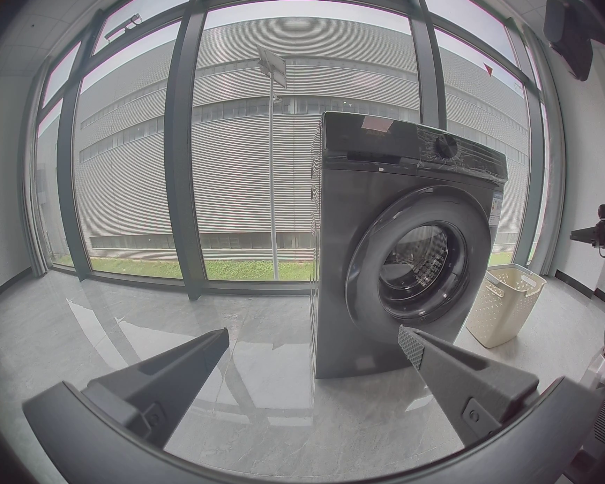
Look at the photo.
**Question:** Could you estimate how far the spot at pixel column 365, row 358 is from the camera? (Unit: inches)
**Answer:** Maybe 20.9 inches.

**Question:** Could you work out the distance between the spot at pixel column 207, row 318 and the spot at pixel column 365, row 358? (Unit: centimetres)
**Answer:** Close to 81.6 centimetres.

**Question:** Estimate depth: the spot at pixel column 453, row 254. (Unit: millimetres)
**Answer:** Looks like 447 millimetres.

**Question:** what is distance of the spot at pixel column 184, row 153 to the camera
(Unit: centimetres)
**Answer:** Depth: 84.3 centimetres.

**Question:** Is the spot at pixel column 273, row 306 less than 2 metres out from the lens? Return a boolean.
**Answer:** true

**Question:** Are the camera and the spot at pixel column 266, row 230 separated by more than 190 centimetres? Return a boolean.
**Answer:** false

